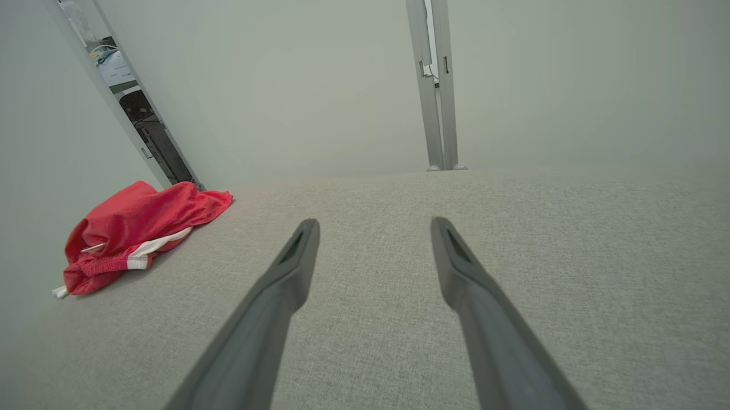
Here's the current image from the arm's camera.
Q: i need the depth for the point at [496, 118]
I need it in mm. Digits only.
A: 641
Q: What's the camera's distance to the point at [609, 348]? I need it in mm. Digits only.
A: 179
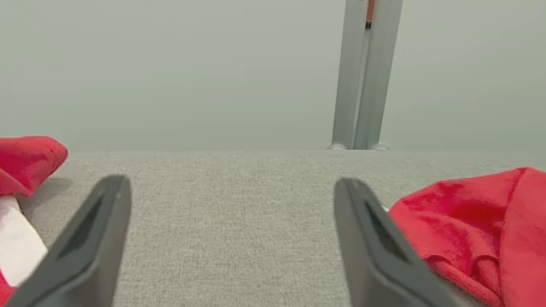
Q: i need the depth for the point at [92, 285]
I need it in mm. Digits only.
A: 77
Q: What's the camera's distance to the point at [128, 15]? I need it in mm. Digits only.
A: 703
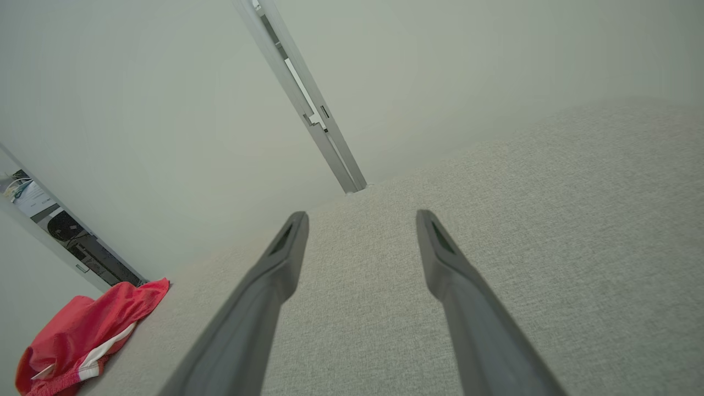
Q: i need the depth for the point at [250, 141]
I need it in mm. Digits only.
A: 777
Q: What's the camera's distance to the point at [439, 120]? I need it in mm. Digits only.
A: 704
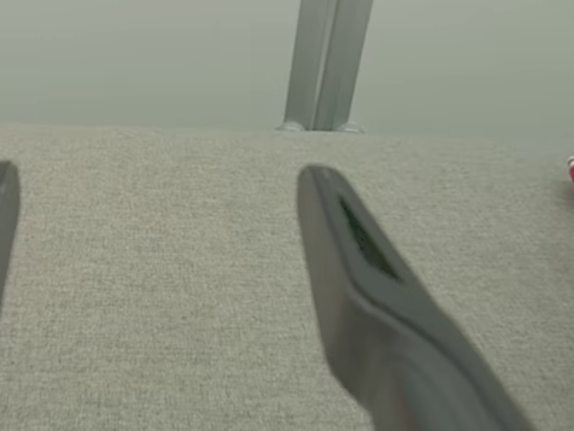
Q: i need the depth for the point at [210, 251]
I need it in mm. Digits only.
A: 351
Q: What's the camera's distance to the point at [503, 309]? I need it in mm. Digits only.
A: 348
